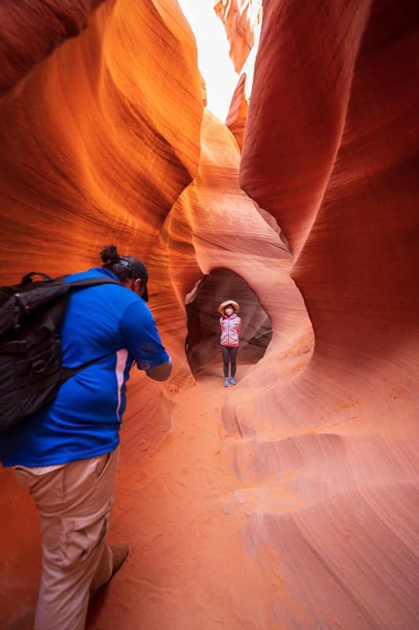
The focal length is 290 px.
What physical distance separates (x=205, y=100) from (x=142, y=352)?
13.1 m

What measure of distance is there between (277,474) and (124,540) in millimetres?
1410

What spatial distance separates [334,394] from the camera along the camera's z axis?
309 cm

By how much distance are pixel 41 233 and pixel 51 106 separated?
93 centimetres

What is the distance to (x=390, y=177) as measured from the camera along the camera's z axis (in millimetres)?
2295

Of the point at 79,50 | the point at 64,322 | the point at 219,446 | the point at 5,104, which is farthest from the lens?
the point at 219,446

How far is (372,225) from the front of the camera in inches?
101

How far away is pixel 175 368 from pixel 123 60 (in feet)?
15.3

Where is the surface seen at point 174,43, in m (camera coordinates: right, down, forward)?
(-0.46, -3.56, 3.87)

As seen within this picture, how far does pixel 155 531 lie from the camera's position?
7.82ft

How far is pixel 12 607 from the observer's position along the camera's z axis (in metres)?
1.63

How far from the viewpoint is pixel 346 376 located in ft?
9.96

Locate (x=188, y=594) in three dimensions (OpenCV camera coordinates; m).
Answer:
(-0.13, 1.75, 1.85)

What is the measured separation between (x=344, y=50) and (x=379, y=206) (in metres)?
1.24

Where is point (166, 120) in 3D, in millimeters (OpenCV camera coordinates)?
(-589, -2674, 4043)

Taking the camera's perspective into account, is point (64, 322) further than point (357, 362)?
No

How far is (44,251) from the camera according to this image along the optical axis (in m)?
2.55

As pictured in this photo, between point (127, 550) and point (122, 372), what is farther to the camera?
point (127, 550)

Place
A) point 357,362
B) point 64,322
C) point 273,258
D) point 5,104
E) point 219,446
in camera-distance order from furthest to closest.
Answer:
1. point 273,258
2. point 219,446
3. point 357,362
4. point 5,104
5. point 64,322

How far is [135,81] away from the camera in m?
3.38

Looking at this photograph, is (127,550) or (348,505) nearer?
(348,505)

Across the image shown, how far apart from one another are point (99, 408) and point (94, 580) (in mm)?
1302

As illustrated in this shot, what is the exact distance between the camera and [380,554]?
1.55 metres
